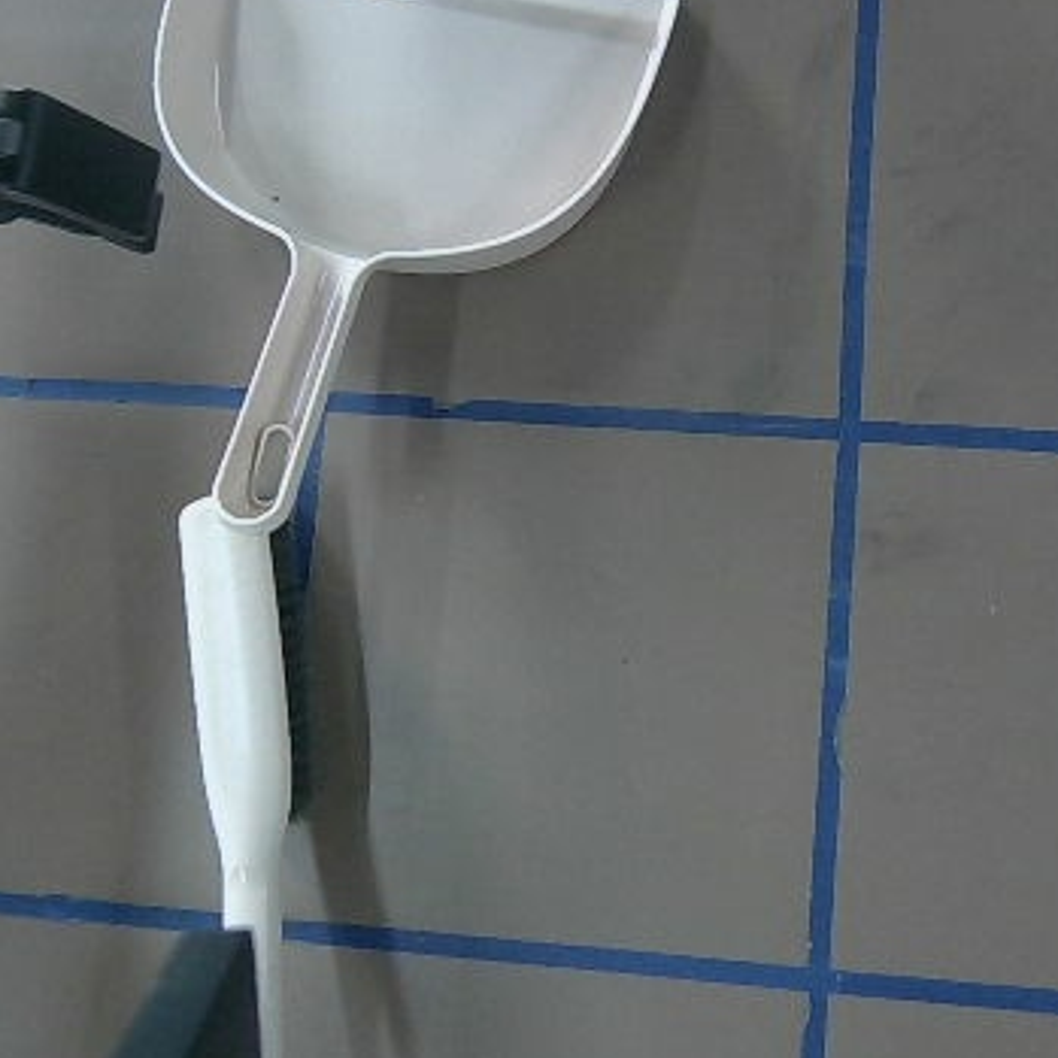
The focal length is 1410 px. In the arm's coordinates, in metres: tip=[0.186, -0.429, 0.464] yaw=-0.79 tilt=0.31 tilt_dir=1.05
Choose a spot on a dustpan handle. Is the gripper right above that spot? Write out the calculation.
Dustpan handle: pixel (277, 428)
Where the gripper would land: (704, 770)
Gap right in the image ~ -0.168 m
Gap up in the image ~ 0.143 m
Image right, in the arm's axes = (cos(yaw), sin(yaw)) = (cos(-0.79), sin(-0.79)) = (0.704, -0.710)
Image up, in the arm's axes = (-sin(yaw), cos(yaw)) = (0.710, 0.704)
Move = gap right * image right + gap up * image up = -0.168 * (0.704, -0.710) + 0.143 * (0.710, 0.704) = (-0.017, 0.220) m
New position = tip + move = (0.186, -0.429) + (-0.017, 0.220) = (0.169, -0.209) m
Length of the move = sqrt((-0.017)**2 + 0.220**2) = 0.221 m
Lined up (within 0.02 m)? 0.221 >= 0.02, so no
